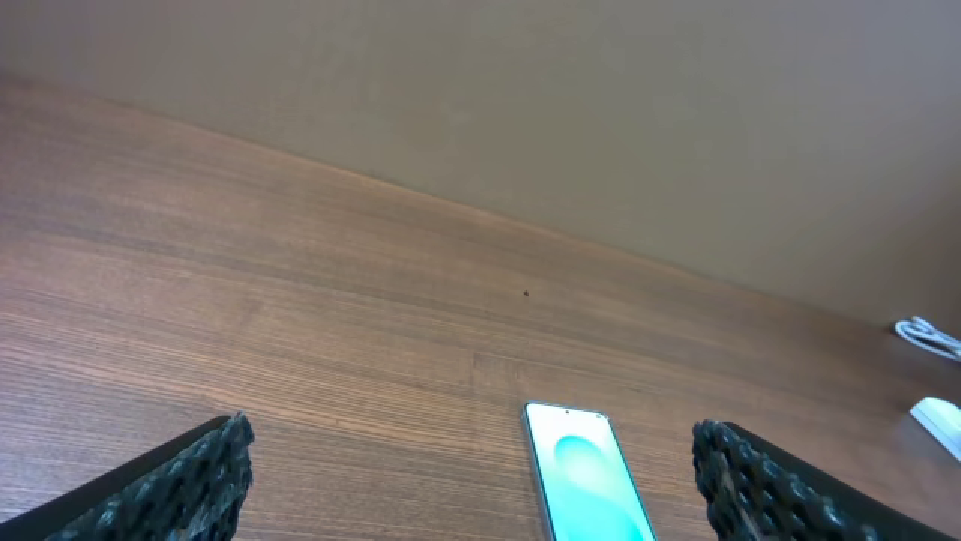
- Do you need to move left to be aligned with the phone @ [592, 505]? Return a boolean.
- False
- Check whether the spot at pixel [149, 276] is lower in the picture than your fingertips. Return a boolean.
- False.
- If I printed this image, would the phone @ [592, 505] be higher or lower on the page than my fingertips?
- Lower.
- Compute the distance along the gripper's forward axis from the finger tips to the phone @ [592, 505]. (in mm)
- Around 131 mm.
